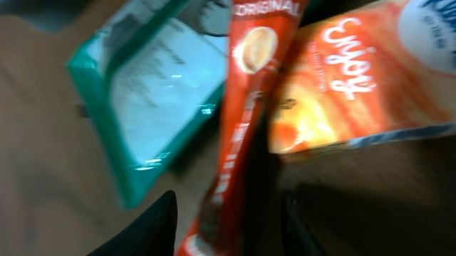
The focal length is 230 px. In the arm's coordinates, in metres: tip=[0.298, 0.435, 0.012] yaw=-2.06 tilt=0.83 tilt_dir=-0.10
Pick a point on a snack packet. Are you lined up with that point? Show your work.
Snack packet: at (265, 21)
Spot straight below the gripper: (225, 211)
Gap right in the picture ≈ 0.026 m
Gap up in the picture ≈ 0.068 m
Picture right, in the arm's axes = (cos(yaw), sin(yaw)) = (cos(-2.06), sin(-2.06)) = (-0.470, -0.883)
Picture up, in the arm's axes = (-sin(yaw), cos(yaw)) = (0.883, -0.470)
Move = gap right × picture right + gap up × picture up = 0.026 × (-0.470, -0.883) + 0.068 × (0.883, -0.470) = (0.048, -0.055) m
New position = tip + move = (0.298, 0.435) + (0.048, -0.055) = (0.346, 0.380) m
Distance to move = √(0.048² + (-0.055)²) = 0.073 m
Lined up (within 0.02 m)? 0.073 ≥ 0.02, so no
